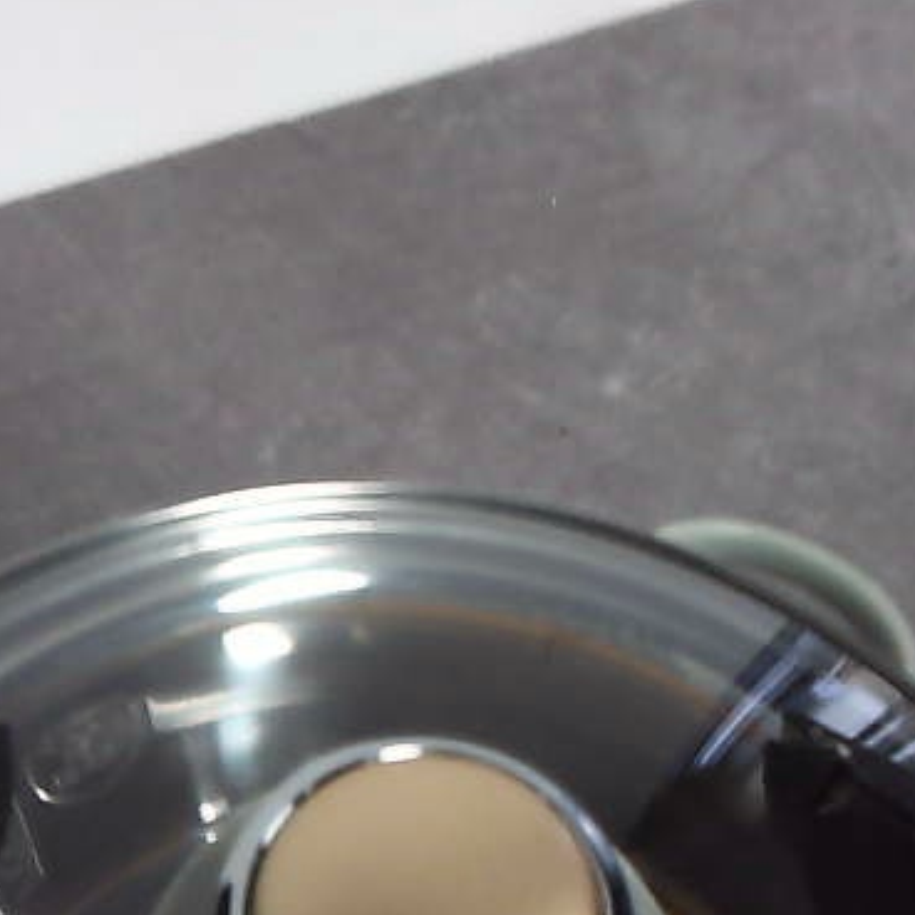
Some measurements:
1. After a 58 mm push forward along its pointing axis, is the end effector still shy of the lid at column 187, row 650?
yep
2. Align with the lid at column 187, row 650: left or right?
left
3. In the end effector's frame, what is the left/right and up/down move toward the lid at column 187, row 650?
left 43 mm / down 34 mm
